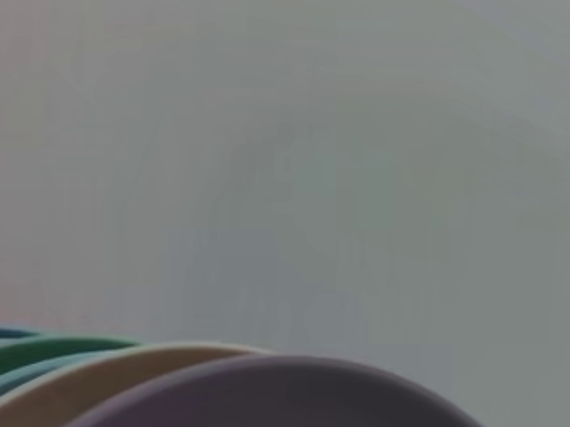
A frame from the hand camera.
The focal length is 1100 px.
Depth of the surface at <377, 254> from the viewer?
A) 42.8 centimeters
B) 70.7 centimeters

A

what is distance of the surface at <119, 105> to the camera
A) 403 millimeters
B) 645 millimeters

A

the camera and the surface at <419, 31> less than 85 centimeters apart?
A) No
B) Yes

B

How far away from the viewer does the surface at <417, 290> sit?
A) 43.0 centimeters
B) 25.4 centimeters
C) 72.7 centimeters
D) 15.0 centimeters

A

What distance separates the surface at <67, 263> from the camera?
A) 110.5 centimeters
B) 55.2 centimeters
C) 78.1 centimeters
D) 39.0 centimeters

D

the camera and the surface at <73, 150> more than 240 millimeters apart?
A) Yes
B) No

A

